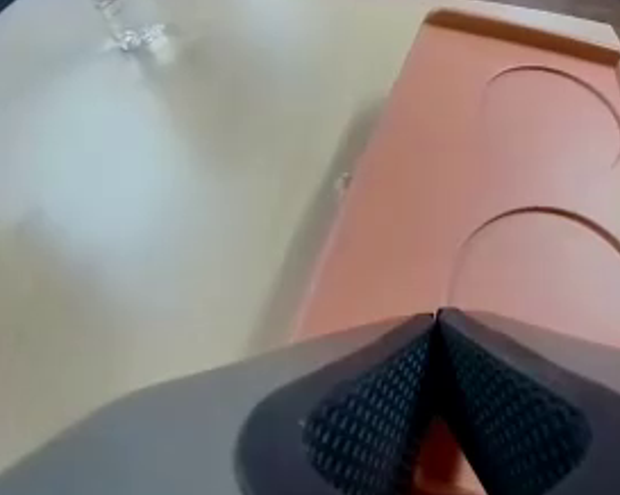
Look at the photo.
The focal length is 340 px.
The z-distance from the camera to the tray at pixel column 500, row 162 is 128 mm.
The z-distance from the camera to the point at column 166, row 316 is 211 mm.
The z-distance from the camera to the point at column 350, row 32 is 290 mm.
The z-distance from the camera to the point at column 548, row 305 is 105 mm.
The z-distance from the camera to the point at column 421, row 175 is 133 mm.
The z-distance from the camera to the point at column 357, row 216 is 131 mm.
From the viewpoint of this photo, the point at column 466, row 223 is 121 mm away.
